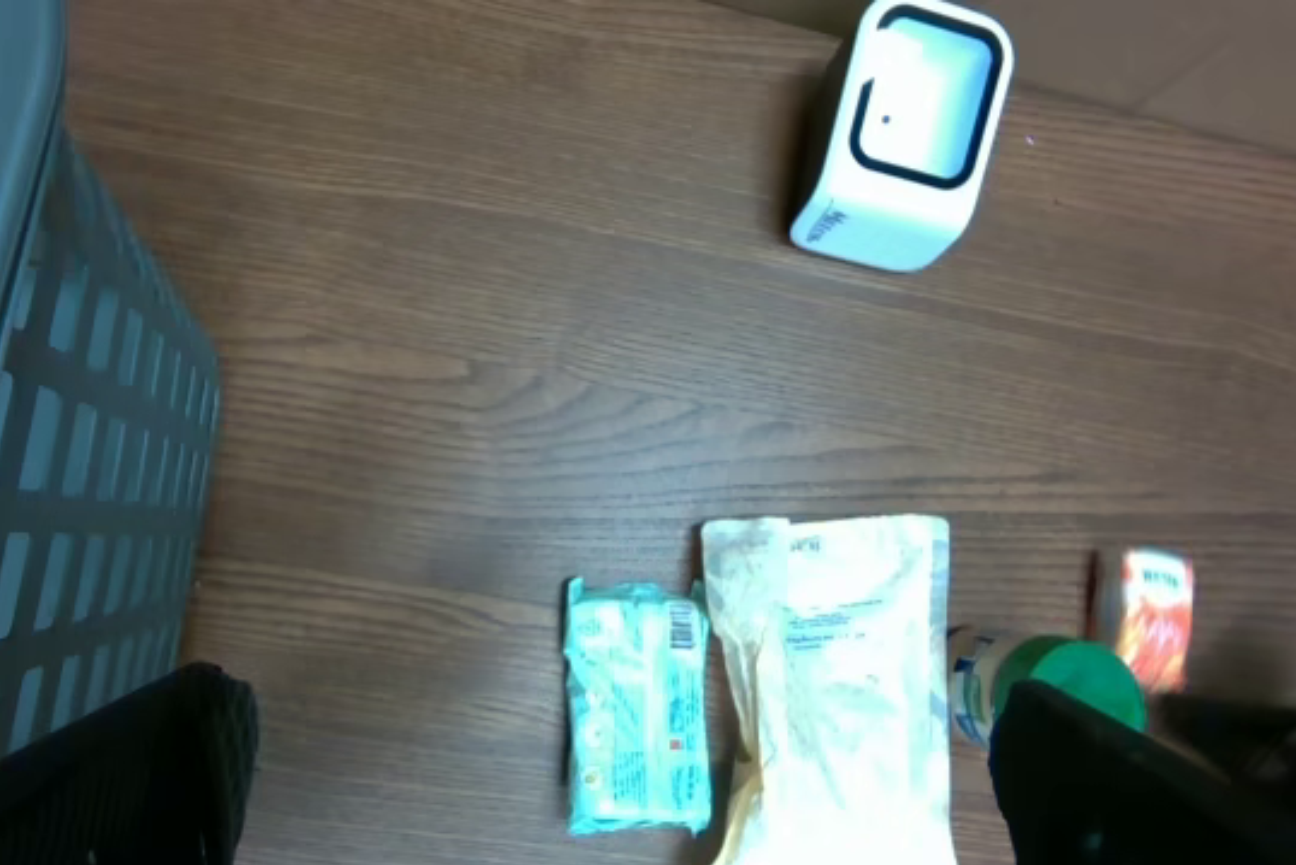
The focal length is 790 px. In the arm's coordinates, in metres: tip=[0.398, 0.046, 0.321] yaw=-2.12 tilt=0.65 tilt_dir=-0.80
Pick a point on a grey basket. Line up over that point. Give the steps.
Grey basket: pixel (32, 362)
Going straight down, the gripper lands at: (498, 600)
Error right in the image ≈ -0.122 m
Error up in the image ≈ 0.063 m
Image right, in the arm's axes = (cos(yaw), sin(yaw)) = (cos(-2.12), sin(-2.12)) = (-0.522, -0.853)
Image up, in the arm's axes = (-sin(yaw), cos(yaw)) = (0.853, -0.522)
Move = error right × image right + error up × image up = -0.122 × (-0.522, -0.853) + 0.063 × (0.853, -0.522) = (0.117, 0.071) m
Target = tip + move = (0.398, 0.046) + (0.117, 0.071) = (0.515, 0.117) m
Length of the move = √(0.117² + 0.071²) = 0.137 m
Lined up before the move (within 0.02 m)? 0.137 ≥ 0.02, so no
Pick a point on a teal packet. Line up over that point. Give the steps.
Teal packet: pixel (639, 627)
Going straight down, the gripper lands at: (498, 600)
Error right in the image ≈ 0.071 m
Error up in the image ≈ -0.013 m
Image right, in the arm's axes = (cos(yaw), sin(yaw)) = (cos(-2.12), sin(-2.12)) = (-0.522, -0.853)
Image up, in the arm's axes = (-sin(yaw), cos(yaw)) = (0.853, -0.522)
Move = error right × image right + error up × image up = 0.071 × (-0.522, -0.853) + (-0.013) × (0.853, -0.522) = (-0.048, -0.054) m
Target = tip + move = (0.398, 0.046) + (-0.048, -0.054) = (0.350, -0.008) m
Length of the move = √((-0.048)² + (-0.054)²) = 0.072 m
Lined up before the move (within 0.02 m)? 0.072 ≥ 0.02, so no
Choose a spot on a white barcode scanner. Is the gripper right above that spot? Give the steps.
White barcode scanner: pixel (916, 80)
Going straight down, the gripper lands at: (498, 600)
Error right in the image ≈ 0.206 m
Error up in the image ≈ 0.275 m
Image right, in the arm's axes = (cos(yaw), sin(yaw)) = (cos(-2.12), sin(-2.12)) = (-0.522, -0.853)
Image up, in the arm's axes = (-sin(yaw), cos(yaw)) = (0.853, -0.522)
Move = error right × image right + error up × image up = 0.206 × (-0.522, -0.853) + 0.275 × (0.853, -0.522) = (0.127, -0.319) m
Target = tip + move = (0.398, 0.046) + (0.127, -0.319) = (0.525, -0.273) m
Length of the move = √(0.127² + (-0.319)²) = 0.343 m
Lined up (within 0.02 m)? 0.343 ≥ 0.02, so no
